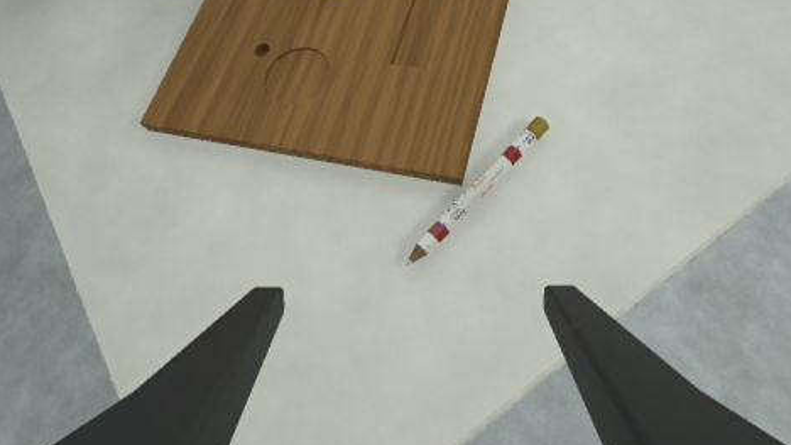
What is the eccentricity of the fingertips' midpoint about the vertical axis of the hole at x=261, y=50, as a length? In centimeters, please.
24.6 cm.
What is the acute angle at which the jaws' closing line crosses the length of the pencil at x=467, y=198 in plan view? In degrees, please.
45 deg.
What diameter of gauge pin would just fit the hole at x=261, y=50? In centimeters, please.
1.1 cm.
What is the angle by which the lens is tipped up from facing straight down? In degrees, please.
24 deg.
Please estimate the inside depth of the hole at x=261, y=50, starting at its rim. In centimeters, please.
0.8 cm.
